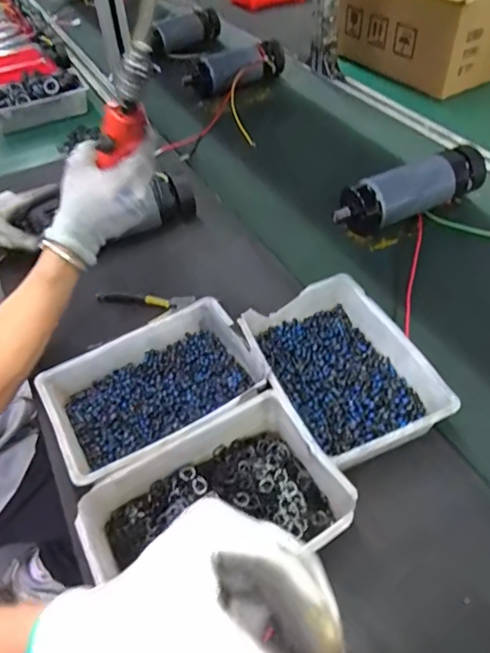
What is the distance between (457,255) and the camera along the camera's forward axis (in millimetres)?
700

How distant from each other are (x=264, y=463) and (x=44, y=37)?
3.956ft

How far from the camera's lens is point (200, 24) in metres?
1.316

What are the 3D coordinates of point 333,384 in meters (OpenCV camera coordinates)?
(0.092, 0.061, 0.526)

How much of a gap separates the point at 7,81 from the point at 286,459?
3.311 ft

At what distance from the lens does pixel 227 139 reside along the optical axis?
97.1 cm

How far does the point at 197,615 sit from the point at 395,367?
1.173 feet

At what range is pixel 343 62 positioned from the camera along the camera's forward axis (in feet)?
3.978

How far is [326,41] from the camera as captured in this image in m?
1.099

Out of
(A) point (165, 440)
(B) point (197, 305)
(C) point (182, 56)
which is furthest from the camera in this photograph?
(C) point (182, 56)

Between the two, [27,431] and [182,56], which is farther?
[182,56]

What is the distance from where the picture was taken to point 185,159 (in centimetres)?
90.0

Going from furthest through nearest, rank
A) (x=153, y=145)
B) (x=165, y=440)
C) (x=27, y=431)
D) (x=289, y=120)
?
(x=289, y=120) → (x=27, y=431) → (x=153, y=145) → (x=165, y=440)

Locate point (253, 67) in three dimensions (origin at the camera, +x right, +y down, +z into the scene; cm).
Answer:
(1.9, -55.6, 108.9)

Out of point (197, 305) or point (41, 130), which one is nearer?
point (197, 305)

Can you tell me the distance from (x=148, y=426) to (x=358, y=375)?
22.2 centimetres

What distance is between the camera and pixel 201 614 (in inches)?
8.95

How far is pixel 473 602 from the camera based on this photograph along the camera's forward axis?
1.298 ft

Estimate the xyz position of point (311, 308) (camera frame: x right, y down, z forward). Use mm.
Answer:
(77, -21, 589)

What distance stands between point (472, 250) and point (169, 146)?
21.14 inches

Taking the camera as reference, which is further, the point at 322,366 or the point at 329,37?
the point at 329,37

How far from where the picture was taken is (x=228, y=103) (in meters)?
1.044

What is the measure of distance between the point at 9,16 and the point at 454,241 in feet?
4.062
